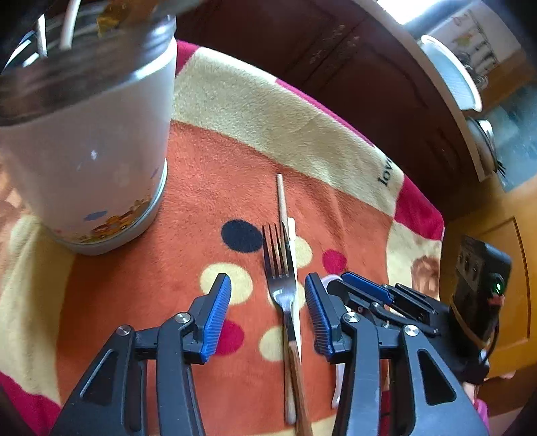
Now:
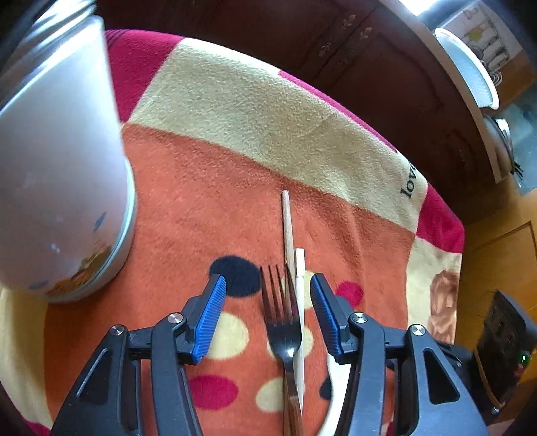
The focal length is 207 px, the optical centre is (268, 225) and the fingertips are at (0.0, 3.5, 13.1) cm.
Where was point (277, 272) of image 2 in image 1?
[274, 235]
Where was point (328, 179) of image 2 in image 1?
[314, 167]
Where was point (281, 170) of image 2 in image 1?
[276, 158]
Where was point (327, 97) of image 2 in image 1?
[314, 101]
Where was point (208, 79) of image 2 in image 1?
[220, 84]
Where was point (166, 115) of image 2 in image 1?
[185, 110]
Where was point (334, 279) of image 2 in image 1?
[321, 246]
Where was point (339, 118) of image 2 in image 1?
[324, 118]
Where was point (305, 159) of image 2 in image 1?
[295, 150]
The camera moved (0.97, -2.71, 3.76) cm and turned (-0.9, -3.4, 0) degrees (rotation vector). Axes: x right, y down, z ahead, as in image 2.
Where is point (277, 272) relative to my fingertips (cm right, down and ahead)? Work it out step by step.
In image 1: (274, 235)
Lens distortion: small
Corrected for the turn = (274, 235) rotated by (0.9, 3.4, 0) degrees = (286, 232)
Disparity in y = 232 - 272 = -40 px
Pixels from centre = 232 - 225 = 7 px
Depth = (focal length * move down - pixels from centre * move ahead) / disparity = (207 * (-2.71) - 7 * 3.76) / (-40) = (-560.97 - 26.32) / (-40) = -587.29 / (-40) = 14.7 cm
Right of the camera = (x - centre x) * depth / focal length = (277 - 268) * 14.7 / 207 = 0.6 cm
Down from the camera = (y - centre y) * depth / focal length = (272 - 225) * 14.7 / 207 = 3.3 cm
Offset = (right, down, depth) - fingertips = (0.6, 3.3, 14.7) - (0.0, 3.5, 13.1) = (0.6, -0.2, 1.6) cm
Between the fingers? no
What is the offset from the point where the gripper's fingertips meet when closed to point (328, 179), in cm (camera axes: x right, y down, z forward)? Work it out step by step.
In image 1: (314, 167)
Lens distortion: too large to triangulate
Depth ~ 18.0 cm
Right of the camera ~ 5.5 cm
Down from the camera ~ -4.1 cm
Offset = (right, down, depth) - fingertips = (5.5, -4.1, 18.0) - (0.0, 3.5, 13.1) = (5.5, -7.6, 4.9) cm
Between the fingers? no
